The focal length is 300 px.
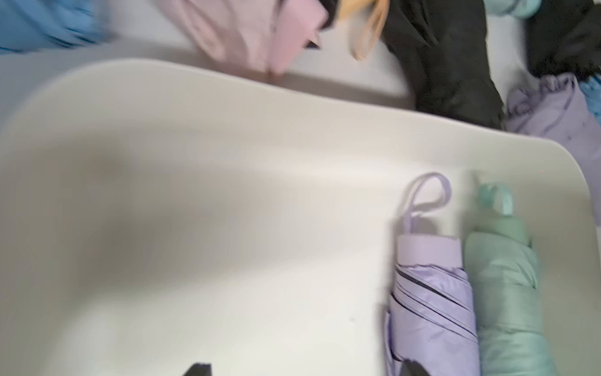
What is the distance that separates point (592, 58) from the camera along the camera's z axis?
1.028 ft

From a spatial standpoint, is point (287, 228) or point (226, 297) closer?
point (226, 297)

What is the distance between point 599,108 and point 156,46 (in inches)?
17.64

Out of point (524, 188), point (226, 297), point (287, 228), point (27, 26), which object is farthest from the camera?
point (524, 188)

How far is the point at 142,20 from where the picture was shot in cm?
20.0

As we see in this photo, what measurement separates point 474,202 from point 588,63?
195mm

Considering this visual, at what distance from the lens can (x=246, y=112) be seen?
0.161 meters

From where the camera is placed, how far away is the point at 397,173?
25.1cm

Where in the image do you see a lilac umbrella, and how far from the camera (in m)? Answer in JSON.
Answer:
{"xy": [432, 313], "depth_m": 0.205}

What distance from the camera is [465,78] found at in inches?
9.29

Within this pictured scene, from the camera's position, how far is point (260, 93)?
14.3 cm

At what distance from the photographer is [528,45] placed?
0.365 meters

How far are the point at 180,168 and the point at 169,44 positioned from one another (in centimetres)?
7.9

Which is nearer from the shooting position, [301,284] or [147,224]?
[147,224]

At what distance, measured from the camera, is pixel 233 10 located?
0.175 meters

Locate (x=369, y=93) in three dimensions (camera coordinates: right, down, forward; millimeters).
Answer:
(60, -76, 261)

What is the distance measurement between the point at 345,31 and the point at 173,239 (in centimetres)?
21.0

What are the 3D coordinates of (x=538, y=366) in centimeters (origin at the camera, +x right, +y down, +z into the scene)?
(16.7, 11.7, 19.6)
